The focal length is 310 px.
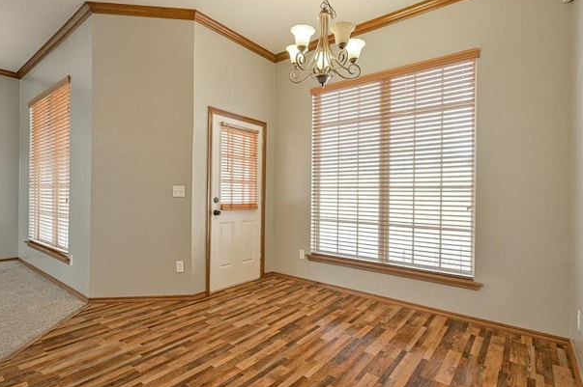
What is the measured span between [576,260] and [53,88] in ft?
19.2

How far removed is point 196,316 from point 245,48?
3324 millimetres

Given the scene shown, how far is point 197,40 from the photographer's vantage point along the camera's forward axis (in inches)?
139

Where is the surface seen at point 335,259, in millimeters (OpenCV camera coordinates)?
(543, 822, 3899)

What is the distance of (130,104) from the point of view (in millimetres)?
3389

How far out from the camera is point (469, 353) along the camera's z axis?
2.40 m

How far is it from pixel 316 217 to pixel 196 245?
1.55 m

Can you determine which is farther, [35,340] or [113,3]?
[113,3]

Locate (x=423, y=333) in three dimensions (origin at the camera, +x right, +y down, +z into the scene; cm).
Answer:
(116, 122, 273)

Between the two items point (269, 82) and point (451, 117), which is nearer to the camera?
point (451, 117)

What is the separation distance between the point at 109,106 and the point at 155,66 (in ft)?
2.17

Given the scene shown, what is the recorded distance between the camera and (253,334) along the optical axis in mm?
2644

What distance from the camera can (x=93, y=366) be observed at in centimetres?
212

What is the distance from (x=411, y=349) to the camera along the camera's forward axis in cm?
243

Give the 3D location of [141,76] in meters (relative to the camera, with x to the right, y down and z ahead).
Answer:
(-1.65, -1.28, 3.41)

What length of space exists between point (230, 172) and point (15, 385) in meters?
2.68

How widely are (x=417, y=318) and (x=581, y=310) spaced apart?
4.15ft

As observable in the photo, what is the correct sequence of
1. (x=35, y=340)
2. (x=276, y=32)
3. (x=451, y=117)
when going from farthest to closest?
1. (x=276, y=32)
2. (x=451, y=117)
3. (x=35, y=340)

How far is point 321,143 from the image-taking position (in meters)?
4.07

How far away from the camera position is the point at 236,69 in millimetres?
4010

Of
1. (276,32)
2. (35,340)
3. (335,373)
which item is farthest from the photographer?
(276,32)

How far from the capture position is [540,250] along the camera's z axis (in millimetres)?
2679
